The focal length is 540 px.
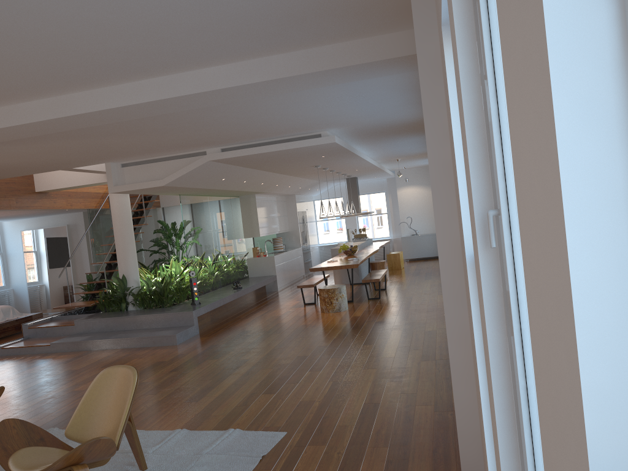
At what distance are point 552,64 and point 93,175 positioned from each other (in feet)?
31.9

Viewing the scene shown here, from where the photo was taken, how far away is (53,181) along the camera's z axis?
30.9ft

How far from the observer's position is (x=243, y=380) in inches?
219

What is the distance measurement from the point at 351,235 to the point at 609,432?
1381cm

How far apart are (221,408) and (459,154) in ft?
11.1

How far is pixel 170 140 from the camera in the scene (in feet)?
21.6

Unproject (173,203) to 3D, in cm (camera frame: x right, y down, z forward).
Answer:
(-350, -80, 1359)

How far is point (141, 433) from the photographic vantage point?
4371mm

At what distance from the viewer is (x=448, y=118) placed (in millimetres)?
2832

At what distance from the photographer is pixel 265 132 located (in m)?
6.80

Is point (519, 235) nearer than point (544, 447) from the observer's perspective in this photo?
No

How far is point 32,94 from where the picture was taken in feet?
14.1

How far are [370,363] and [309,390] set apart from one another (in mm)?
900

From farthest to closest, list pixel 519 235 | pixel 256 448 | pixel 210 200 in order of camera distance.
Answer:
1. pixel 210 200
2. pixel 256 448
3. pixel 519 235

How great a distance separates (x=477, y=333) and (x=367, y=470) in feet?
4.65

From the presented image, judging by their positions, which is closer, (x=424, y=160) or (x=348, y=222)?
(x=424, y=160)

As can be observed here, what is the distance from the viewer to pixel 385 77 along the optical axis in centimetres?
470

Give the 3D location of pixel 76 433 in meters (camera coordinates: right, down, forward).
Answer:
(-1.53, 1.27, 3.51)

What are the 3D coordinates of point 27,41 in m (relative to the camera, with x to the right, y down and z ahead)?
(-1.69, -1.15, 3.21)

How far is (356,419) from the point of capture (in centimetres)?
416

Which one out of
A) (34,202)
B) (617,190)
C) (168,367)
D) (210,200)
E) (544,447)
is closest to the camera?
(617,190)

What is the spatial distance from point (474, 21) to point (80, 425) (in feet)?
11.1

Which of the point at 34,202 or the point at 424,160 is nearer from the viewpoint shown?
the point at 34,202
